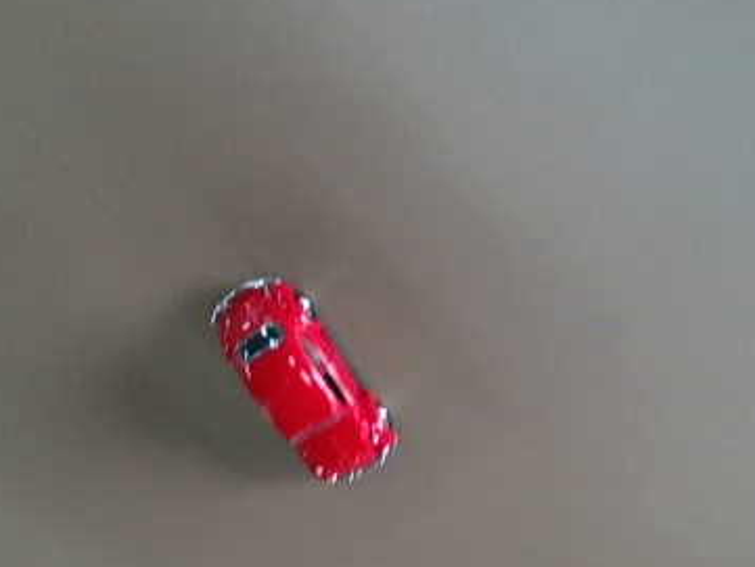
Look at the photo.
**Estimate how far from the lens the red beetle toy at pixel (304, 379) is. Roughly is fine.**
36cm.

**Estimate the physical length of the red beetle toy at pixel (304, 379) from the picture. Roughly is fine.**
10cm.

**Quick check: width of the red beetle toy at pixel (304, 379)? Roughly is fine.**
4cm.

